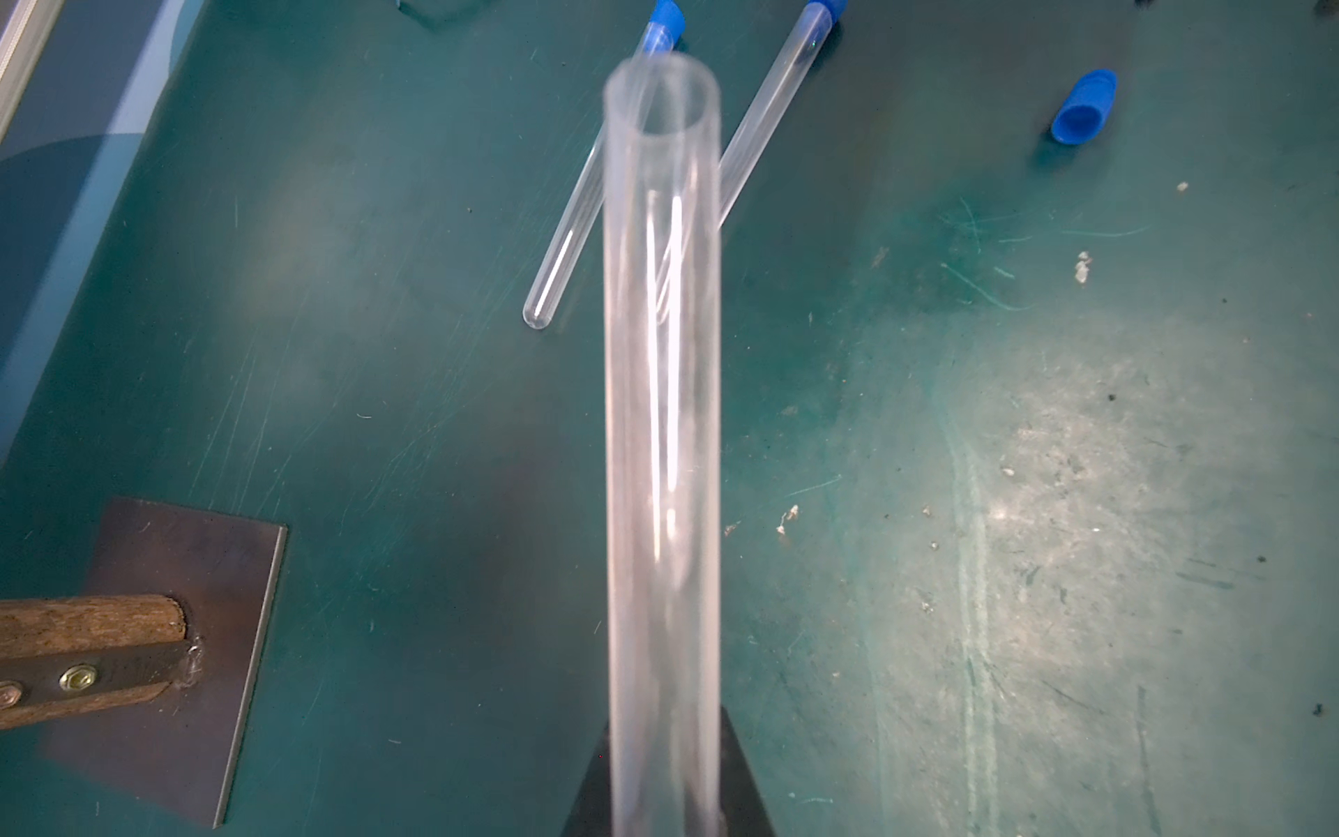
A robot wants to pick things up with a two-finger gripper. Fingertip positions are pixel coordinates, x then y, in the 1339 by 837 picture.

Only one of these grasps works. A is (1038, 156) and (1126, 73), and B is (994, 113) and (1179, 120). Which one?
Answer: B

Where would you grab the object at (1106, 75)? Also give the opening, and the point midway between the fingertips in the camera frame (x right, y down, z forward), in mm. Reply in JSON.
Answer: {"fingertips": [[1031, 91], [1145, 105]], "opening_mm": 38, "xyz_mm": [165, -130, 182]}

